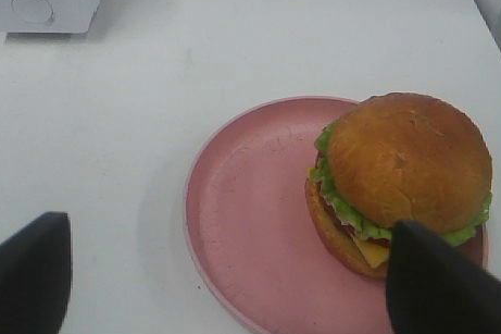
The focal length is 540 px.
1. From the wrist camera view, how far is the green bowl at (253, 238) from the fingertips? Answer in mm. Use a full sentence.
No green bowl in view, so I can't say.
2. Find the burger and give the pixel.
(401, 182)
